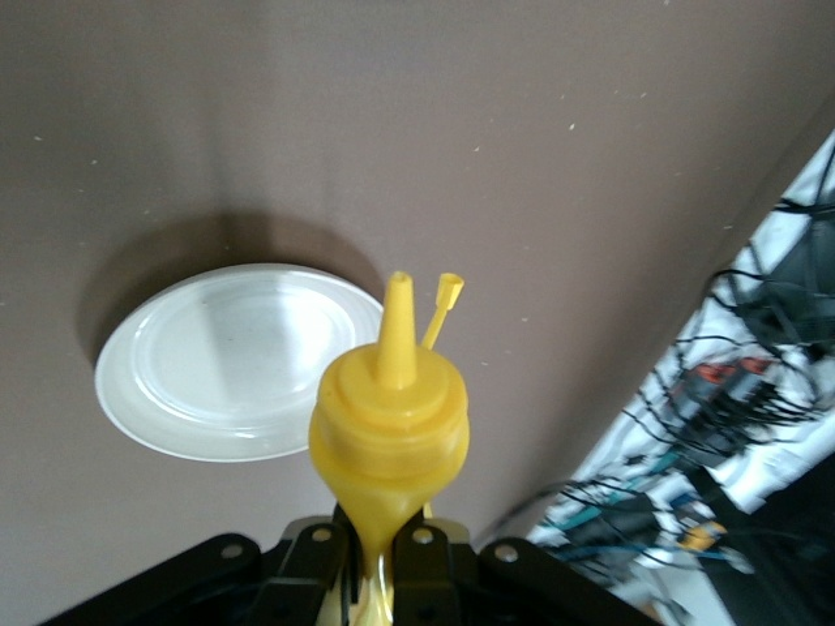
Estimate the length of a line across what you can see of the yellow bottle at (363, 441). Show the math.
Physical size ≈ 3.9 cm
Edge pixels: (312, 418), (450, 481)
Apparent size = √((450 − 312)² + (481 − 418)²) = 152 px
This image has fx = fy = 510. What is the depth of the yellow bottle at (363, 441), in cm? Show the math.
Depth = focal length × physical size / apparent size = 510 × 3.9 / 152 = 13.1 cm
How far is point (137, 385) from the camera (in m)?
0.338
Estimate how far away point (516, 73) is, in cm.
28.2
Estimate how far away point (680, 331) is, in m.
0.585
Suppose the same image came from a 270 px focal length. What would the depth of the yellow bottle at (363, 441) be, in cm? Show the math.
Depth = focal length × physical size / apparent size = 270 × 3.9 / 152 = 6.9 cm
